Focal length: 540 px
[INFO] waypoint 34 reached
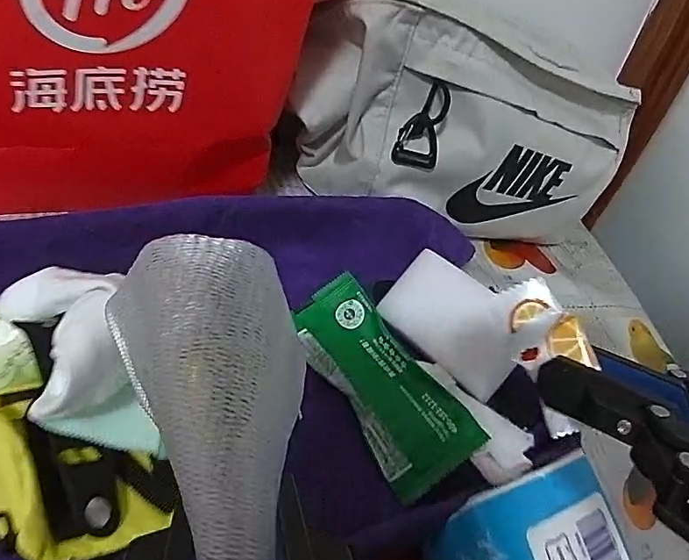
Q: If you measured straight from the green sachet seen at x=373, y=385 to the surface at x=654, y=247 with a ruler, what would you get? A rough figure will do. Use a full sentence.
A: The distance from the green sachet seen at x=373, y=385 to the surface at x=654, y=247 is 54 centimetres.
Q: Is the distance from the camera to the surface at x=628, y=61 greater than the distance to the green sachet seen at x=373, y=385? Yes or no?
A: yes
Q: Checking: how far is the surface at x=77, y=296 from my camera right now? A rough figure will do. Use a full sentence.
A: The surface at x=77, y=296 sits 19 centimetres from the camera.
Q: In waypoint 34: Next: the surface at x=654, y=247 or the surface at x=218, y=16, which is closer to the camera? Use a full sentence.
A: In the depth comparison of the surface at x=654, y=247 and the surface at x=218, y=16, the closer one is the surface at x=218, y=16.
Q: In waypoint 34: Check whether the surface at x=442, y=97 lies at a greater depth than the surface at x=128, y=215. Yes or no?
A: yes
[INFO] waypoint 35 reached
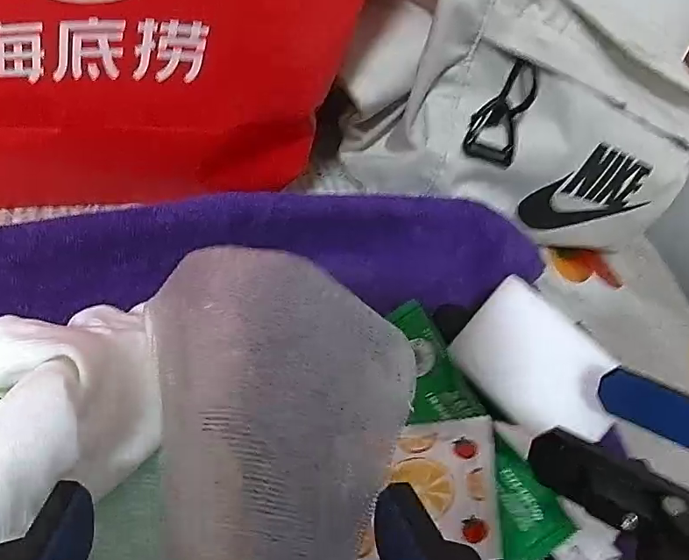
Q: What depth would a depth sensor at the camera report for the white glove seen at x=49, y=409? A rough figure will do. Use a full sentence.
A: From the lens, the white glove seen at x=49, y=409 is about 10 centimetres away.
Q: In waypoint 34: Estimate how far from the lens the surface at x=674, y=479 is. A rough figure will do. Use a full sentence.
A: The depth of the surface at x=674, y=479 is 12 centimetres.
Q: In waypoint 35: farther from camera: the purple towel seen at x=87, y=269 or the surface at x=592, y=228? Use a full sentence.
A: Of the purple towel seen at x=87, y=269 and the surface at x=592, y=228, the one with the larger depth is the surface at x=592, y=228.
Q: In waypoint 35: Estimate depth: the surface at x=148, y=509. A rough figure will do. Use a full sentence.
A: Measured from the camera, the surface at x=148, y=509 is 13 centimetres away.
